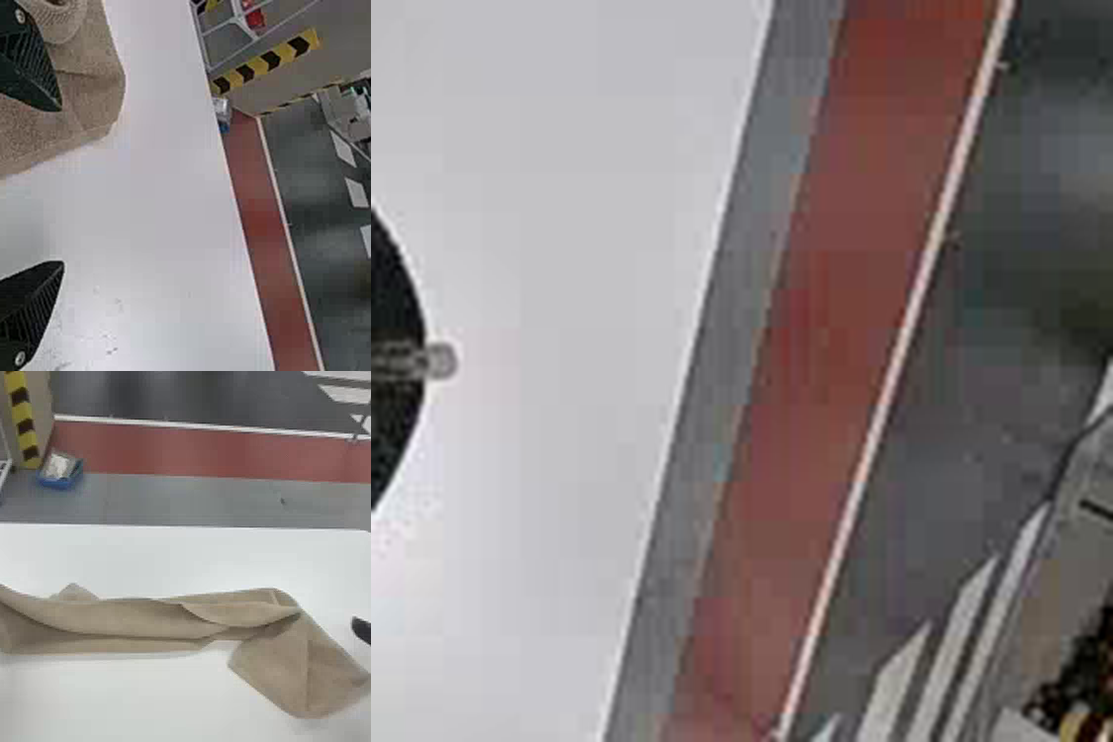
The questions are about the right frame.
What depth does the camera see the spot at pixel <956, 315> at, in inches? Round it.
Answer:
142 in.
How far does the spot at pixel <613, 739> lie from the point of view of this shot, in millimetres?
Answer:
2640 mm.
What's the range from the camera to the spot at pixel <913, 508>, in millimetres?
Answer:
4115 mm.
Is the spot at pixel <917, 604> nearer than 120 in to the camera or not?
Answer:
No.
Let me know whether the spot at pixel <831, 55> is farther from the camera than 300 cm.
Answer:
No.
